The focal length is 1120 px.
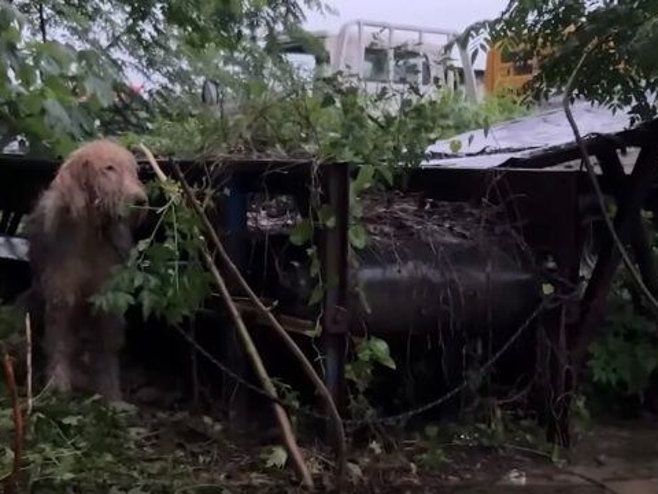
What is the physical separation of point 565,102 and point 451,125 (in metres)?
0.59

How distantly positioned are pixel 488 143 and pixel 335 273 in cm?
424

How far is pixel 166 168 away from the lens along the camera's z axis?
5608 mm

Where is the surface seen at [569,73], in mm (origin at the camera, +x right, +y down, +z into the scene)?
(1421, -1024, 6679)

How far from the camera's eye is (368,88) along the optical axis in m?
5.73

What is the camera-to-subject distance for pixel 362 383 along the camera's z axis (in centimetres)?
510

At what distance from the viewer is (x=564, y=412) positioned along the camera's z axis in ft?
18.6

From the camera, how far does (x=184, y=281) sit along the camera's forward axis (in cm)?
480

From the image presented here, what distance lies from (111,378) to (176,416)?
1.27ft

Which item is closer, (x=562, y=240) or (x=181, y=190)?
(x=181, y=190)

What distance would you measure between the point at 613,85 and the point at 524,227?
1272 millimetres

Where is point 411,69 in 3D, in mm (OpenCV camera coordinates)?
(458, -981, 6231)

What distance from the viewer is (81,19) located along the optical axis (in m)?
7.79

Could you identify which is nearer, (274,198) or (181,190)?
(181,190)

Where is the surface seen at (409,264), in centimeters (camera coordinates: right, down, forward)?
(39, 8, 554)

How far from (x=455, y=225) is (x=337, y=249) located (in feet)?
3.63

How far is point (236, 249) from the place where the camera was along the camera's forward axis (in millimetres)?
5565

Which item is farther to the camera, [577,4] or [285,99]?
[577,4]

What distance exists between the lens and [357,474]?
4742mm

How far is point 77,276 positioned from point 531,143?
388 cm

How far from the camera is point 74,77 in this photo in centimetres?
621
